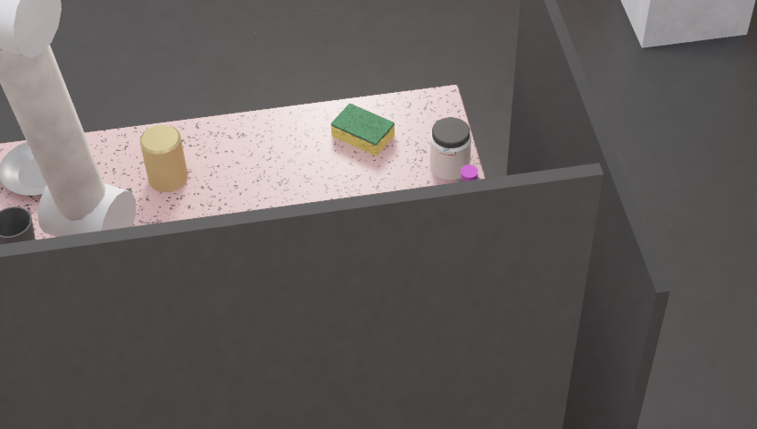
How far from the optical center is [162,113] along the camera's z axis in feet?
11.70

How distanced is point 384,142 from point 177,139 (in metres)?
0.39

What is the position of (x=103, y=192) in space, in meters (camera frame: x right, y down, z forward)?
(-0.442, -0.035, 2.099)

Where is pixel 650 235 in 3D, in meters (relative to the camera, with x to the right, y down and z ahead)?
(0.677, 0.052, 3.249)

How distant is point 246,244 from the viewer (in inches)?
64.31

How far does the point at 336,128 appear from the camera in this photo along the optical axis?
247.4cm

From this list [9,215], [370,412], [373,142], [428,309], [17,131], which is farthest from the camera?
[17,131]

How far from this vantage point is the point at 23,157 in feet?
8.10

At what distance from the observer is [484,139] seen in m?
3.48

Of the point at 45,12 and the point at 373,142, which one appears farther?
the point at 373,142

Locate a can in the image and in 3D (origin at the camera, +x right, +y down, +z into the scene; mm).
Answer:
(163, 158), at (-386, -100, 2344)

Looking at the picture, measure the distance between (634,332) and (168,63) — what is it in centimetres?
205.9

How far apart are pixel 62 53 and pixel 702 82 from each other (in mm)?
1808

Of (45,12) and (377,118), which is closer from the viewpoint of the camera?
(45,12)

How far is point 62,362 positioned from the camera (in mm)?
1752

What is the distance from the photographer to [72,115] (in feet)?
6.36

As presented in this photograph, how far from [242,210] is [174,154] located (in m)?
0.16

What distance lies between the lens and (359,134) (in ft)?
8.06
